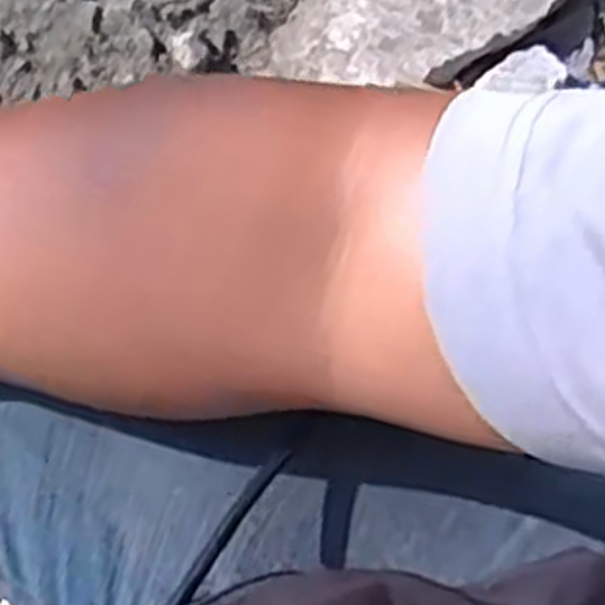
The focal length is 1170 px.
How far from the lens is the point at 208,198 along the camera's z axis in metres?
0.339

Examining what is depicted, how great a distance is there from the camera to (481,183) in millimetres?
326

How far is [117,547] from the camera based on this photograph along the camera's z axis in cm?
42.4

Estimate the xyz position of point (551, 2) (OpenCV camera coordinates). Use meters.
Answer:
(0.194, -0.235, 0.921)

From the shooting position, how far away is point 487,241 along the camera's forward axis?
1.041 feet

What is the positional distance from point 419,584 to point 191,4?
591 millimetres

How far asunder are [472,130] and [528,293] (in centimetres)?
5.7

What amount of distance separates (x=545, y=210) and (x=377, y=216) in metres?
0.046

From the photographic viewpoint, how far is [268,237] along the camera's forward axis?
33.8 centimetres

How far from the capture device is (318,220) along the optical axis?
13.17 inches

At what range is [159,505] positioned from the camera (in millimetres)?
422

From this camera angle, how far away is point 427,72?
2.945 ft

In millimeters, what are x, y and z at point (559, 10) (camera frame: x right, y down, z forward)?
(201, -230, 927)

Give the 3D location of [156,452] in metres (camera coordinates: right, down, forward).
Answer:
(-0.052, 0.053, 0.419)

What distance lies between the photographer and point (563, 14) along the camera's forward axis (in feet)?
3.056
